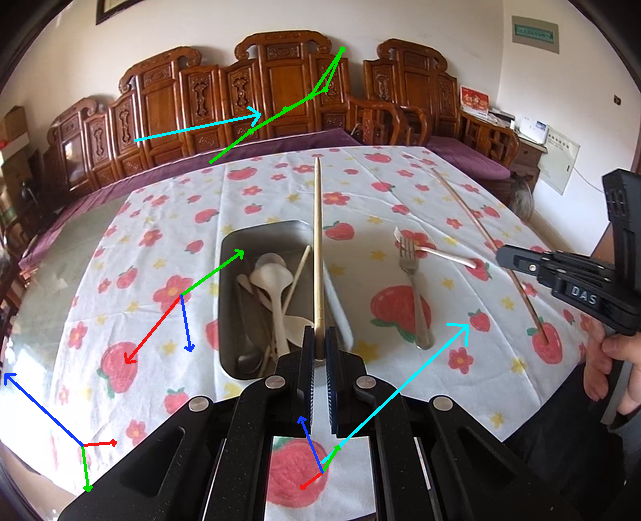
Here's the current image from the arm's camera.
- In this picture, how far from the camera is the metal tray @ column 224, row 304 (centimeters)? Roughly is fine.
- 26 centimeters
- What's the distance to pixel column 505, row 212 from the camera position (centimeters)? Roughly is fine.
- 48 centimeters
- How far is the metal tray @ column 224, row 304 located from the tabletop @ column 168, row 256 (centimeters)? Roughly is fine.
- 20 centimeters
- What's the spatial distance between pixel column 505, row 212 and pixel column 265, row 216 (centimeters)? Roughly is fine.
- 57 centimeters
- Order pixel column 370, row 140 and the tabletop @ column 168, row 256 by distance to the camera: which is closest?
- the tabletop @ column 168, row 256
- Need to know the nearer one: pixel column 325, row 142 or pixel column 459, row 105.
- pixel column 325, row 142
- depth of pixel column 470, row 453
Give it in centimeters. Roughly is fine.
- 5 centimeters
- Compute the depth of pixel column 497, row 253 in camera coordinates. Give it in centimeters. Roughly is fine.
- 18 centimeters
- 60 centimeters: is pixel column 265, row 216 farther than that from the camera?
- no
